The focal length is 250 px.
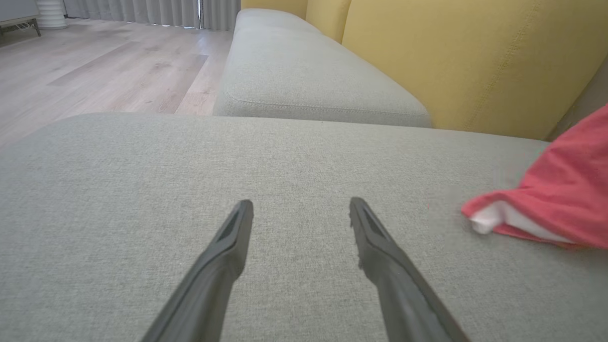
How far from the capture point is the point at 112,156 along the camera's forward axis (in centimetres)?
25.6

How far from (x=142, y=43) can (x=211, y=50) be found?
599 millimetres

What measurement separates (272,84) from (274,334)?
0.540m

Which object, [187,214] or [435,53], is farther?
[435,53]

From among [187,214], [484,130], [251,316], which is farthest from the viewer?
[484,130]

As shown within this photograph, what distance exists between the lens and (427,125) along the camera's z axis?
658 mm

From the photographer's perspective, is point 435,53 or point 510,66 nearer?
point 510,66

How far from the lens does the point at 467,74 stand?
603 millimetres

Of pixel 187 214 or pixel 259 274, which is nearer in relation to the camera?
pixel 259 274

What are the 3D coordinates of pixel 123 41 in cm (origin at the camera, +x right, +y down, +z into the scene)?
(-160.6, -115.1, 214.8)

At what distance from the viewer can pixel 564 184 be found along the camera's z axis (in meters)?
0.234

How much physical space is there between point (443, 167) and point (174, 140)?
335 mm

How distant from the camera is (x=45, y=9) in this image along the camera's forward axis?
215.0cm

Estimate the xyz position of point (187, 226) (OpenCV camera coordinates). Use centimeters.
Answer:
(-9.3, 4.4, 19.0)

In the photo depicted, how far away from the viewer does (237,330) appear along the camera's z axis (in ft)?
0.453

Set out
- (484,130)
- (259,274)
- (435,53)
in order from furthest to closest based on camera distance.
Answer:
(435,53), (484,130), (259,274)

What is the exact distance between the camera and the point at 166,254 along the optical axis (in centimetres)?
16.8

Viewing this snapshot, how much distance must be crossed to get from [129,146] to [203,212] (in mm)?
149

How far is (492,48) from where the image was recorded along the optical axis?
0.546 m

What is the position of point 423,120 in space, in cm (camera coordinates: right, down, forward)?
(31.3, -13.2, 64.9)

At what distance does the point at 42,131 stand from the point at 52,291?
26.8 cm

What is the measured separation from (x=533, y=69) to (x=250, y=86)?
0.626 meters

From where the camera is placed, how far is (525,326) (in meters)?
0.161
